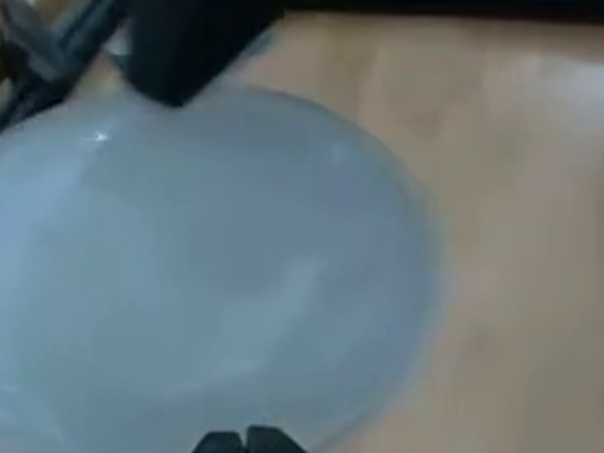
Please report the distance between the lens and the spot at (126,199).
approx. 13.3 cm
hey which is further back, the spot at (243,318) or the spot at (467,303)
the spot at (467,303)
From this vantage point, how far off is the spot at (259,63)?
approx. 48.4 cm
Straight-line distance, the spot at (126,199) to the spot at (243,318)?
approx. 2.7 cm
Distance of the spot at (126,370) from camera < 5 cm? Reply YES or NO.
NO
What's the depth of the spot at (126,178) in this frame?
approx. 13.4 cm
Guess how far the spot at (488,394) is from the lens.
approx. 31.3 cm
Give the 3D distance separating the spot at (467,303) and the spot at (488,394).
approx. 4.5 cm
